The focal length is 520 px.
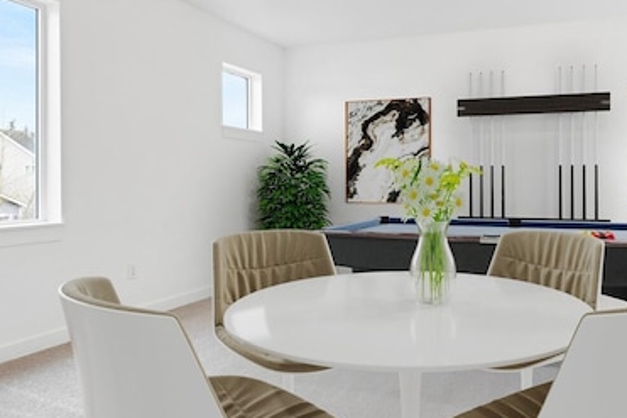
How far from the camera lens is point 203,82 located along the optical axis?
16.0ft

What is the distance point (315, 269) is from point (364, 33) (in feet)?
11.7

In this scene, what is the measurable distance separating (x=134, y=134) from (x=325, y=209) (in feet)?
6.51

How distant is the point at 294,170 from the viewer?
5376mm

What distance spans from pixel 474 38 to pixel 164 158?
3.13 metres

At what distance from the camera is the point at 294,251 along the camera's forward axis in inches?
94.1

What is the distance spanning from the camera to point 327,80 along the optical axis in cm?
580

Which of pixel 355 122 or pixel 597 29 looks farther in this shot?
pixel 355 122

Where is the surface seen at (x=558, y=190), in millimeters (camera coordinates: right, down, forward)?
(2319, -173, 4602)

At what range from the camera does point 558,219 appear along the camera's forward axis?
4578 millimetres

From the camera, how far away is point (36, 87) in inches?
145

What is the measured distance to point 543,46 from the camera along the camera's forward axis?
466 cm

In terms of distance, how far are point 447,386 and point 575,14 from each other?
357 centimetres

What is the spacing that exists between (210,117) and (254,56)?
100cm

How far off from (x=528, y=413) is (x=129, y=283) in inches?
138

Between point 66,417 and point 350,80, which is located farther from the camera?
point 350,80

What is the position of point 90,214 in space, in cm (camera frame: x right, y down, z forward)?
(-150, 3, 392)

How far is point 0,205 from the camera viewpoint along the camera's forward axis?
3.54m

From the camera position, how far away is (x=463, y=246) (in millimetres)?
2917

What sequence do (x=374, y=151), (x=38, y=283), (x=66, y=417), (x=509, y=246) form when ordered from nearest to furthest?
1. (x=509, y=246)
2. (x=66, y=417)
3. (x=38, y=283)
4. (x=374, y=151)

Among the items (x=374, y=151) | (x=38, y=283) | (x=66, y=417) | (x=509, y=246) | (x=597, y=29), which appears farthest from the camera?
(x=374, y=151)

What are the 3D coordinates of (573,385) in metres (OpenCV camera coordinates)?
(0.48, 0.33, 0.91)

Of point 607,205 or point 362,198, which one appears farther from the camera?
point 362,198
